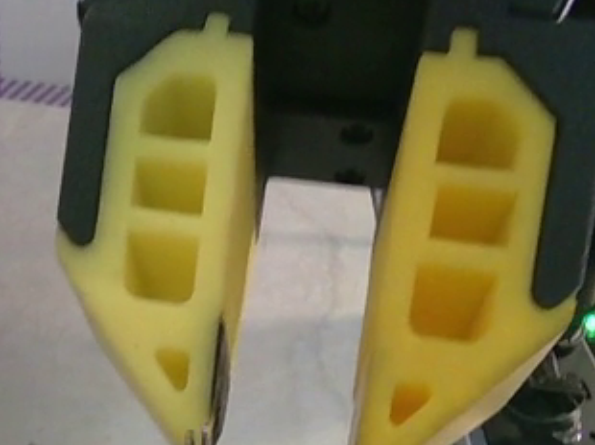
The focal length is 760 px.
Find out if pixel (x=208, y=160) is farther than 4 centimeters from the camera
Yes

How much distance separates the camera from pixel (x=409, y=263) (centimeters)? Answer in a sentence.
Pixel (x=409, y=263) appears at a camera distance of 10.4 centimeters.

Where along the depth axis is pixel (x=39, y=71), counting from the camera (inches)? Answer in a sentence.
In camera coordinates, pixel (x=39, y=71) has a depth of 27.3 inches.

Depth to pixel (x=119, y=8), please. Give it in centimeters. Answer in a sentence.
The depth of pixel (x=119, y=8) is 11.5 centimeters.

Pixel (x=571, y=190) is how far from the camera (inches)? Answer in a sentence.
Looking through the camera, pixel (x=571, y=190) is about 4.2 inches away.

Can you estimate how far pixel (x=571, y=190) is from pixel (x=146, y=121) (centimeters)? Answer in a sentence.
The segment joining pixel (x=146, y=121) and pixel (x=571, y=190) has a length of 6.0 centimeters.

